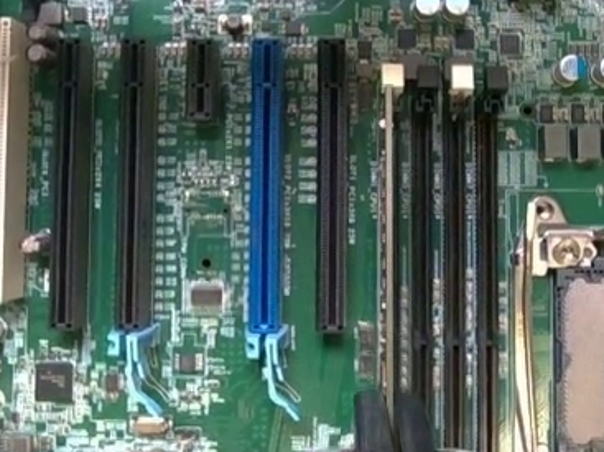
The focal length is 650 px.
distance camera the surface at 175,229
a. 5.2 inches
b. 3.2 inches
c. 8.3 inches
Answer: c. 8.3 inches
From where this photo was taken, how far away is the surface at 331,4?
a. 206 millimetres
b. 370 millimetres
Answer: a. 206 millimetres
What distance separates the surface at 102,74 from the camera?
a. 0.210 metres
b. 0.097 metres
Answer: a. 0.210 metres
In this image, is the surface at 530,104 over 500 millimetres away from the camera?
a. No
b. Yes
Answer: a. No
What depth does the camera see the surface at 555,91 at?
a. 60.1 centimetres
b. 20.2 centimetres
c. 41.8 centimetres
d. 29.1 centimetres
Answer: b. 20.2 centimetres
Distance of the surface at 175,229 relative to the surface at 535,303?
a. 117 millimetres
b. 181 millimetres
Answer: a. 117 millimetres
